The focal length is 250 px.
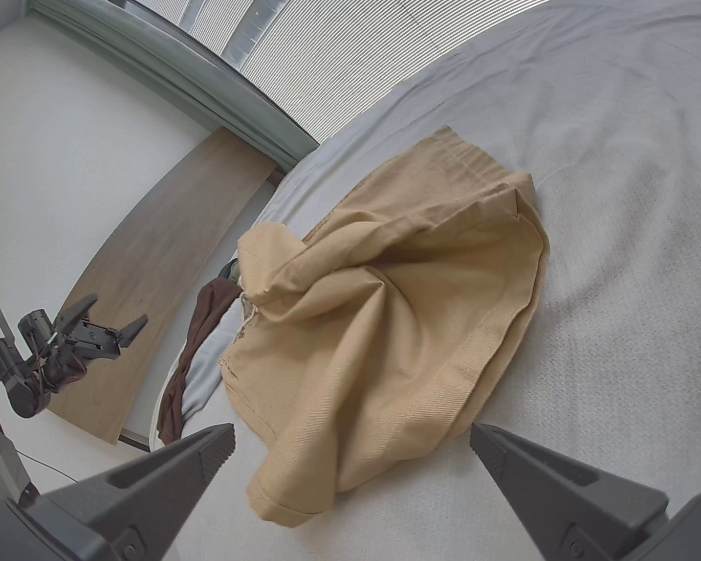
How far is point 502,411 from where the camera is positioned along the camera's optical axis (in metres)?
0.097

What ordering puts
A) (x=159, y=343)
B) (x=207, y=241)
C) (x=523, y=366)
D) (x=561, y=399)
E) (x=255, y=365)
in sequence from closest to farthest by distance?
(x=561, y=399) → (x=523, y=366) → (x=255, y=365) → (x=159, y=343) → (x=207, y=241)

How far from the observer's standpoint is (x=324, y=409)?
0.419 ft

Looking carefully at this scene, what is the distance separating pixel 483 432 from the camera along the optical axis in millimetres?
76

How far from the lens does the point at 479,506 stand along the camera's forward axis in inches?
3.04

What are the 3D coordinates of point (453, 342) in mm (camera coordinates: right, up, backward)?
(57, -33, -130)

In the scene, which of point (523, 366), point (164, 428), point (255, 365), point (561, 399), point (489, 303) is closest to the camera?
point (561, 399)

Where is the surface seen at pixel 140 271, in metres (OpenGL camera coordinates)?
(-0.794, 0.047, -0.788)

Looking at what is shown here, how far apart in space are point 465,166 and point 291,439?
259 mm

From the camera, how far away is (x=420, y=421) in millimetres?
103

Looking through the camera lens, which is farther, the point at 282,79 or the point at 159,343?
the point at 282,79

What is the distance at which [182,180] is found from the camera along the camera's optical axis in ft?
3.251

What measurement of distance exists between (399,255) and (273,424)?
0.191 m

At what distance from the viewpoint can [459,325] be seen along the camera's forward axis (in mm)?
133

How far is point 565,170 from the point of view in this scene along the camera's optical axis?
13.4 centimetres

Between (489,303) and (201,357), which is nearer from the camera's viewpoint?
(489,303)

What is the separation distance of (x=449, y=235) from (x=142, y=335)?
3.357ft

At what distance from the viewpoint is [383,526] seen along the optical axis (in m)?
0.097

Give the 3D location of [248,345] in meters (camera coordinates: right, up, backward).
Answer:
(-0.140, -0.087, -0.324)

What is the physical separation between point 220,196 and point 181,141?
404mm

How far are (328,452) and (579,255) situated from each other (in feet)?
0.565

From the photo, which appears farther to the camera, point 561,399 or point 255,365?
point 255,365

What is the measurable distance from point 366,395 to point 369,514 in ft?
0.230
